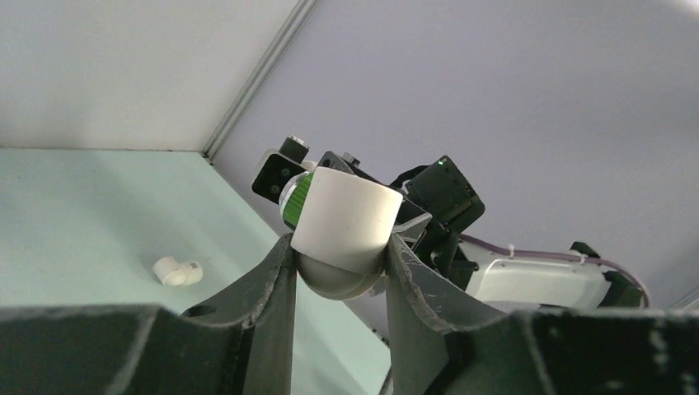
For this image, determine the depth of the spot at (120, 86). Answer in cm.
approximately 64.0 centimetres

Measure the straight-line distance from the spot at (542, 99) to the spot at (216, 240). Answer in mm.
approximately 722 millimetres

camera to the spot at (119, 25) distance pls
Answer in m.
approximately 0.561 metres

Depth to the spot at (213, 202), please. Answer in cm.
approximately 79.8 centimetres

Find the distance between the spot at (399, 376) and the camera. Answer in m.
approximately 0.102 metres

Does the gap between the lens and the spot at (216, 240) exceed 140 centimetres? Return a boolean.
false

